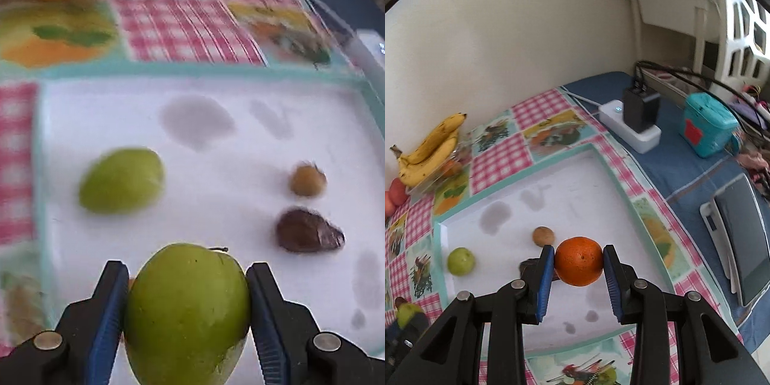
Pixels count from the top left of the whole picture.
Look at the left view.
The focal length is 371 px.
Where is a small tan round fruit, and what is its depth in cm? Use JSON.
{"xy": [308, 180], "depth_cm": 25.0}
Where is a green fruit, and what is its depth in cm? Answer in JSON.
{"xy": [187, 328], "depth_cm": 9.0}
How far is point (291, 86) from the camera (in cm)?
30.8
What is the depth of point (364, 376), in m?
0.059
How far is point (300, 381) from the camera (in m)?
0.064
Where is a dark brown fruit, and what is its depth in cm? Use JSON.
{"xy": [308, 231], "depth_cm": 22.1}
